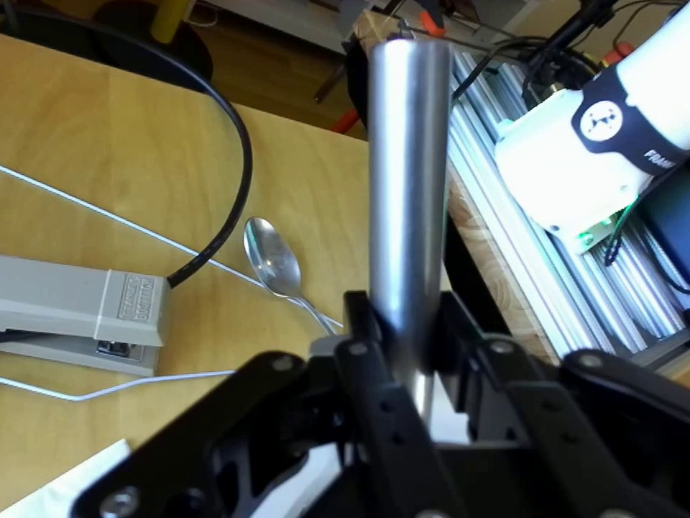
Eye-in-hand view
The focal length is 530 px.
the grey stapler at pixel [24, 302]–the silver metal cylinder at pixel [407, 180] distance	19.6 centimetres
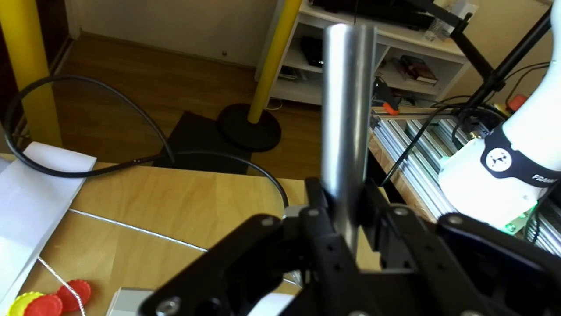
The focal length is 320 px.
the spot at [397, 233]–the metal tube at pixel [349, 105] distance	5.4 centimetres
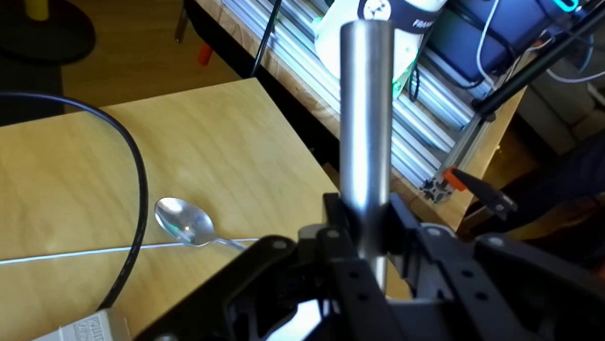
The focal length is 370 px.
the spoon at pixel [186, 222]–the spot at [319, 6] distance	46.8 centimetres
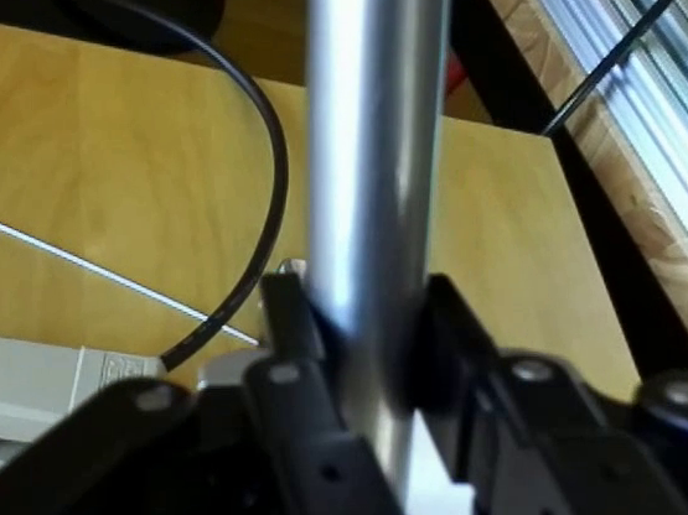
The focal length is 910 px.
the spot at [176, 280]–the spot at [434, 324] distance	27.4 centimetres
